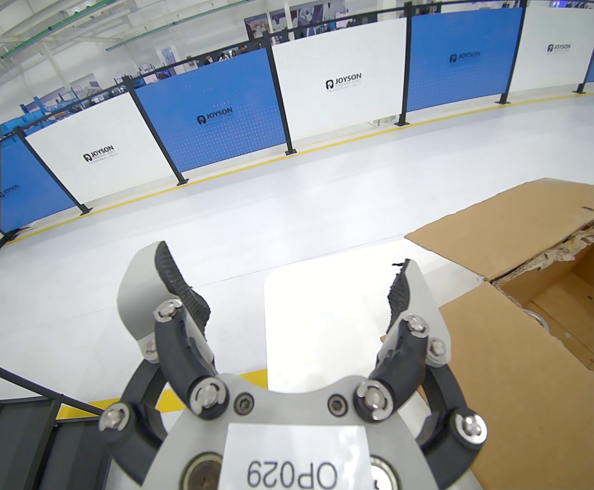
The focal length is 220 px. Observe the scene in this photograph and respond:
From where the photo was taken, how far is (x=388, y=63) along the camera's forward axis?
2.28m

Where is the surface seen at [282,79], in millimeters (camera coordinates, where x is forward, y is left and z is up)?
(2256, 52, 1768)

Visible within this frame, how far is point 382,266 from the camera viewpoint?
533mm

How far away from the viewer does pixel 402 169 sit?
1955mm

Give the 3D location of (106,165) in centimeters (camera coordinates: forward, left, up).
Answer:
(252.3, 213.6, 98.6)

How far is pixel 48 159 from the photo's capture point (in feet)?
7.67

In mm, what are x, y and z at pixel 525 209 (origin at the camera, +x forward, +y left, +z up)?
(408, -472, 78)

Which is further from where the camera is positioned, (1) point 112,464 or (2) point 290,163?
(2) point 290,163

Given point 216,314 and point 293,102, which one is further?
point 293,102

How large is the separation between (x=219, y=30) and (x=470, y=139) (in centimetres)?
642.5

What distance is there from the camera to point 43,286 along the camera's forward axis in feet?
5.73

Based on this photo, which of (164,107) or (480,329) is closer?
(480,329)

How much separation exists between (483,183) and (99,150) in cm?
376.5

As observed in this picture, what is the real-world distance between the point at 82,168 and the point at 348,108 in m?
3.19

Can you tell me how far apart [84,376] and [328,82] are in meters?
3.15

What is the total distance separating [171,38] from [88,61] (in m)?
2.30

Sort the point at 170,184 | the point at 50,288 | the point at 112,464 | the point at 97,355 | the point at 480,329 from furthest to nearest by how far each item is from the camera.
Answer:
1. the point at 170,184
2. the point at 50,288
3. the point at 97,355
4. the point at 112,464
5. the point at 480,329

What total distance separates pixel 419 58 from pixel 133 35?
685.2cm

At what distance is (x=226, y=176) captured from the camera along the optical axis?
2629 millimetres

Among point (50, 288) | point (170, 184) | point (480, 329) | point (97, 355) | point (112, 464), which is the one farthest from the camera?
point (170, 184)

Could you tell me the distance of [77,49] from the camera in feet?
16.29

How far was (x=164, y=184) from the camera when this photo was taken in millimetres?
2770

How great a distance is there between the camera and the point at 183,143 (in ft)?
8.28
